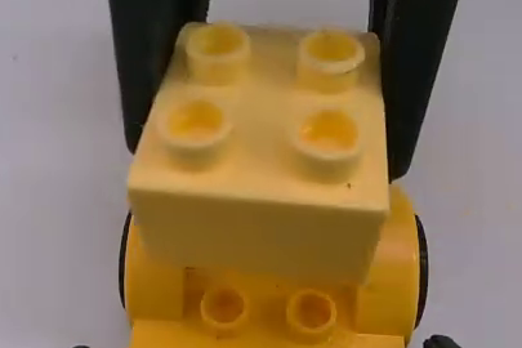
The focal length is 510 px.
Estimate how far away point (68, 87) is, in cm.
17.7
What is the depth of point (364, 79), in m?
0.078
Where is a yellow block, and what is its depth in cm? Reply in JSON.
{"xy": [258, 172], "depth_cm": 6.9}
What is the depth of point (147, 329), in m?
0.097
